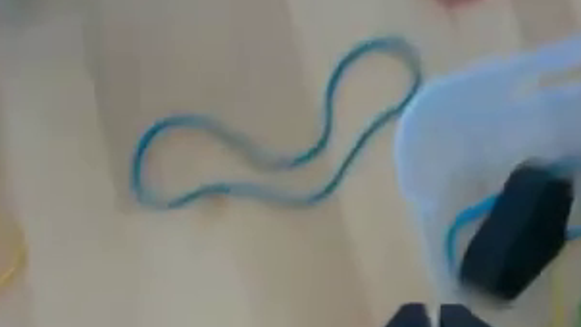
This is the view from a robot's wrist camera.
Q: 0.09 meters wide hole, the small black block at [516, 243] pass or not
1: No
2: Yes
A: 2: Yes
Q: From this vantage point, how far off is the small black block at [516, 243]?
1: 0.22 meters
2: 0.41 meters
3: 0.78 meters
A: 1: 0.22 meters
